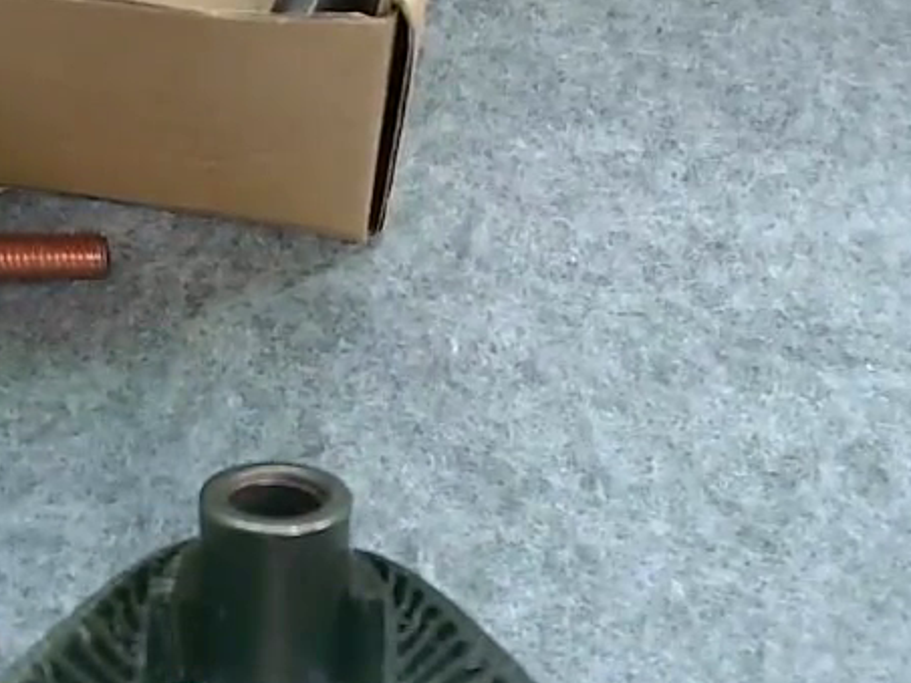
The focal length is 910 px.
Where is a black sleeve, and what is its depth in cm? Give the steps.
Pixel: (269, 619)
Opposite edges: (177, 610), (348, 617)
Span in pixels = sqrt((348 - 177)**2 + (617 - 610)**2) = 171 px
Physical span ~ 2.1 cm
Depth = focal length * physical span / span in pixels = 910 * 2.1 / 171 = 11.2 cm
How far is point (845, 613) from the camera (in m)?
0.167
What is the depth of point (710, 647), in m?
0.164
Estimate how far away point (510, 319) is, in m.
0.186
